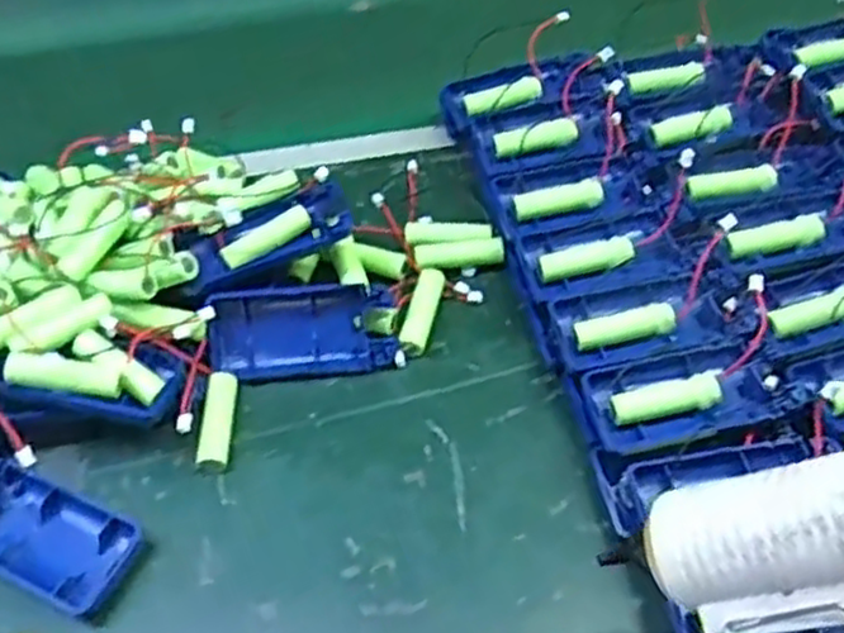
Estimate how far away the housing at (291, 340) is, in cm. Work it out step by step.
Opposite edges: (208, 354), (396, 337)
Real span ≈ 9.7 cm
Apparent span = √((396 − 208)² + (354 − 337)²) = 189 px
Focal length ≈ 870 px
Distance from the camera = focal length × real span / apparent span = 870 × 9.7 / 189 = 44.7 cm
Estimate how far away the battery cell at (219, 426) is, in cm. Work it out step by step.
Opposite edges: (224, 372), (211, 465)
Real span ≈ 4.6 cm
Apparent span = √((224 − 211)² + (465 − 372)²) = 94 px
Distance from the camera = focal length × real span / apparent span = 870 × 4.6 / 94 = 42.6 cm
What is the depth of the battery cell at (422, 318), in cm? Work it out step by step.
Opposite edges: (435, 268), (407, 355)
Real span ≈ 4.9 cm
Apparent span = √((435 − 407)² + (355 − 268)²) = 91 px
Distance from the camera = focal length × real span / apparent span = 870 × 4.9 / 91 = 46.8 cm
